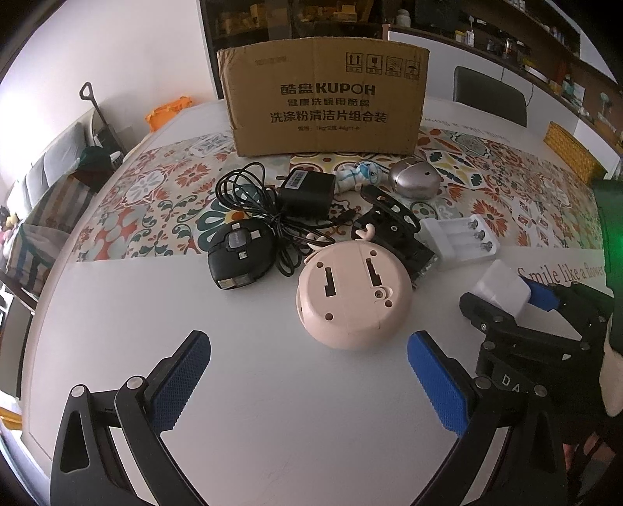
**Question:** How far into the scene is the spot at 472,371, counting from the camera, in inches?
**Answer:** 5.0

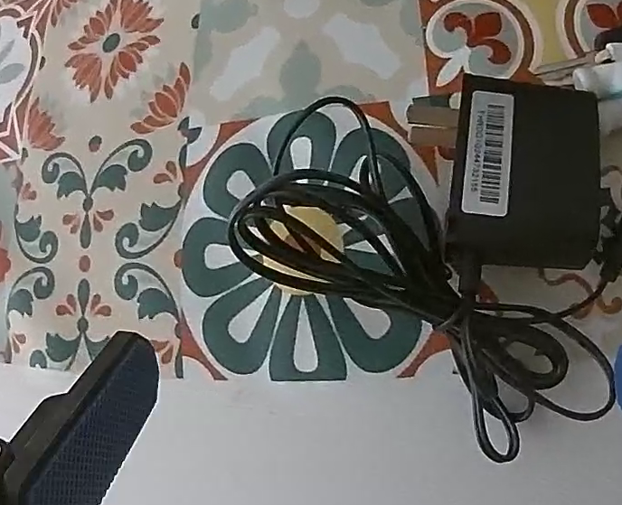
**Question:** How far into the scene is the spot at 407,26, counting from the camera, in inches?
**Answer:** 7.4

